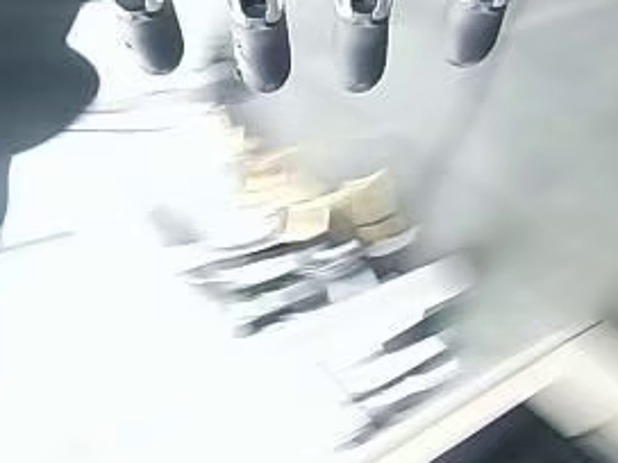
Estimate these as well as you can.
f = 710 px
[request] Need depth of pixel [532, 89] from the camera. Round it.
[reply] About 34 inches.
[request] Need depth of pixel [596, 214] from the camera. Round it.
[reply] About 33 inches.
[request] Need depth of pixel [610, 148] from the camera. Round it.
[reply] About 32 inches.
[request] Need depth of pixel [539, 246] from the camera. Round it.
[reply] About 36 inches.
[request] Need depth of pixel [528, 171] from the camera. Round it.
[reply] About 35 inches.
